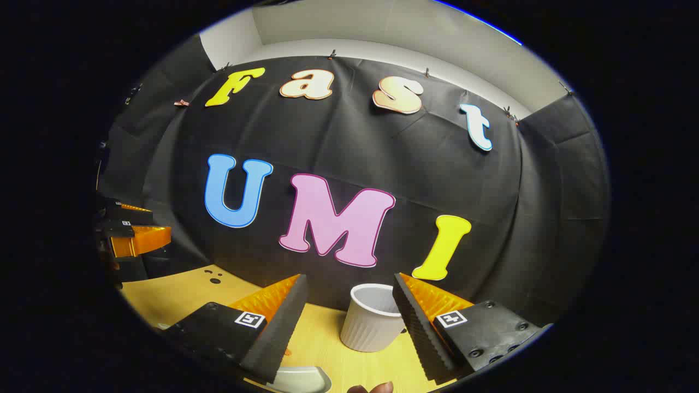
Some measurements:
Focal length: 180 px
How much distance separates the camera from the point at [469, 120]? No need to be exact.
approximately 52 centimetres
Between the point at [469, 120] and the point at [234, 178], what's the distance? No need to be exact.
approximately 98 centimetres
How much is the distance from the point at [314, 77] to the point at [391, 158]? No need to be exact.
approximately 50 centimetres
Calculate the distance from the point at [387, 231] to the point at [385, 84]. No need to be exact.
approximately 63 centimetres
Estimate depth: the point at [317, 319]. No need to be exact.
approximately 53 centimetres
